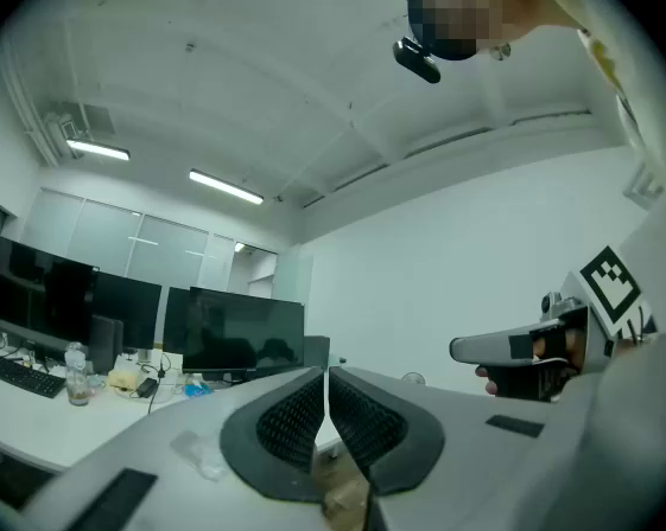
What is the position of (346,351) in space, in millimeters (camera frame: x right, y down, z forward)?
(173, 1071, 2080)

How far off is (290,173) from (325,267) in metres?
1.76

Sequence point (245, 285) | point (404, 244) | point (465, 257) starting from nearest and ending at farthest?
point (465, 257), point (404, 244), point (245, 285)

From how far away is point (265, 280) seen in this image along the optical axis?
3723 millimetres

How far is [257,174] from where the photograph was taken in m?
3.10

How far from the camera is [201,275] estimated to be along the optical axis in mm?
2601

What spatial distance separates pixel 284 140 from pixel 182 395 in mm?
3172

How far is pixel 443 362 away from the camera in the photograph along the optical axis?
51.15 inches

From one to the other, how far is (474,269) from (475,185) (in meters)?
0.90

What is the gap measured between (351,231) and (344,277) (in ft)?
2.39

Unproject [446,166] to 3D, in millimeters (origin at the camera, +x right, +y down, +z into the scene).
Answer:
(1377, -1209, 1855)

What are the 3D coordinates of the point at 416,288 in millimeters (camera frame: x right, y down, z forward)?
(843, 225, 1726)

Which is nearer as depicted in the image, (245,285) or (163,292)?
(163,292)

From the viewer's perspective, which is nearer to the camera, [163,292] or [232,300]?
[232,300]

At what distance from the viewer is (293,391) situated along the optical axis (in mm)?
73

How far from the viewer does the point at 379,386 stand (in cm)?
7.1

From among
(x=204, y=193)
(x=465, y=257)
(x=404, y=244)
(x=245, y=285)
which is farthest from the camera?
(x=245, y=285)

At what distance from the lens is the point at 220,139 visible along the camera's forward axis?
2.08 m

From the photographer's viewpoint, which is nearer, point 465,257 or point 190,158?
point 465,257

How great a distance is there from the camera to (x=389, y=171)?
2.50m

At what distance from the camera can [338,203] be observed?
3260mm

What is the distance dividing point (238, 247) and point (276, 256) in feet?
2.86

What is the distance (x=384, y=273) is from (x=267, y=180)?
9.418 feet
